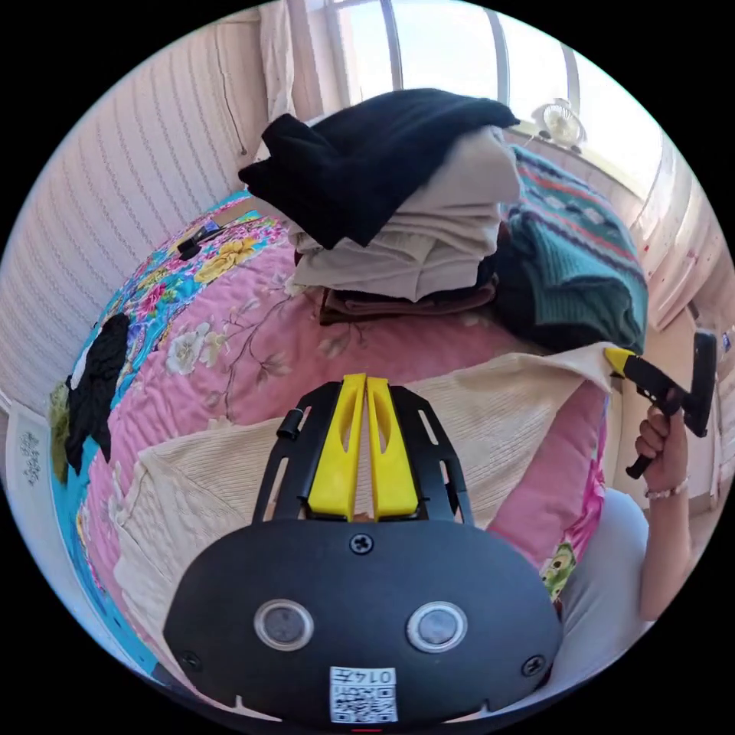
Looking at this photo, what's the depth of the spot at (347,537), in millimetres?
47 mm from the camera.
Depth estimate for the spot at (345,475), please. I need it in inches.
The camera is 2.8 in from the spot at (345,475).
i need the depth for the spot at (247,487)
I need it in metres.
The camera is 0.219 m from the spot at (247,487).
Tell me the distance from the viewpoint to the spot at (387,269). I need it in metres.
The camera is 0.229 m from the spot at (387,269).
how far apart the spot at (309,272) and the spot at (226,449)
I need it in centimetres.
They're about 25.8 cm apart.
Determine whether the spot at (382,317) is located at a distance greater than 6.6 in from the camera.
yes
